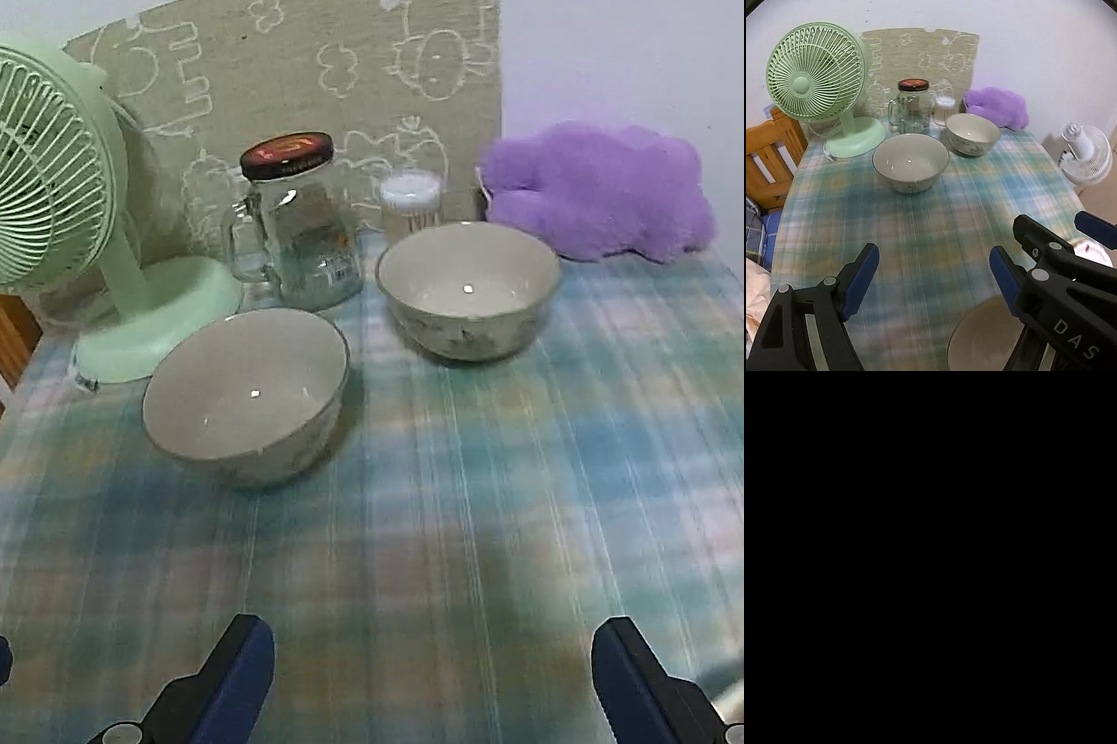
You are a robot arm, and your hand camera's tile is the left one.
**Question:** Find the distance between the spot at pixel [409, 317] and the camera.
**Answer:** 35.2 cm.

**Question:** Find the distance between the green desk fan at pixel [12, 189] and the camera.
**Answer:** 28.1 cm.

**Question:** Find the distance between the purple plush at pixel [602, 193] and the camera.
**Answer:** 44.3 cm.

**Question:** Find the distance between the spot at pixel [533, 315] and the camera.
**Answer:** 33.6 cm.

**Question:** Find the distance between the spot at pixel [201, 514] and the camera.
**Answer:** 33.3 cm.

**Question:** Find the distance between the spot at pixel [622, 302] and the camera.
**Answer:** 43.2 cm.

